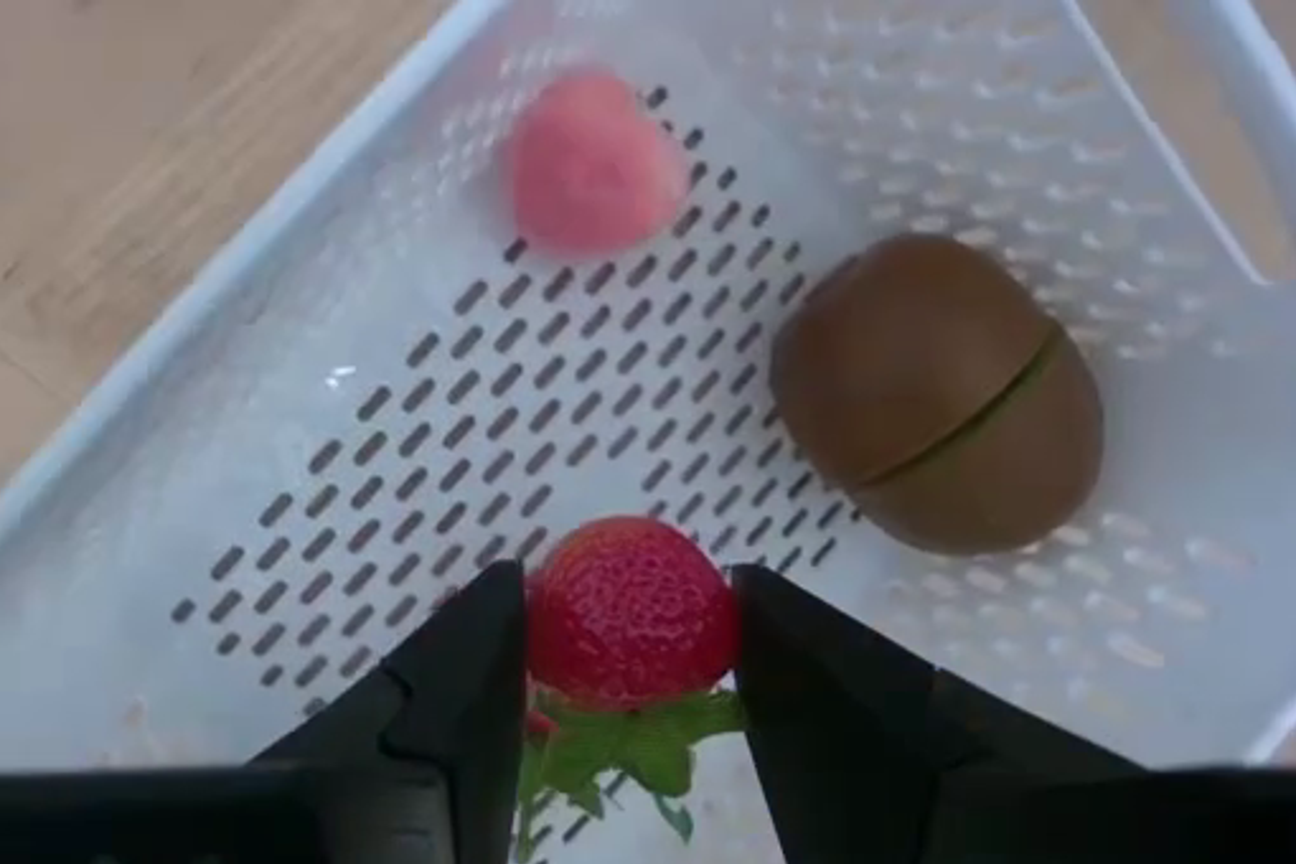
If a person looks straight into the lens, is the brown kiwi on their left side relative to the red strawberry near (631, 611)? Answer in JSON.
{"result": "yes"}
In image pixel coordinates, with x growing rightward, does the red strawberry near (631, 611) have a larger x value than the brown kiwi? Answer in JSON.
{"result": "no"}
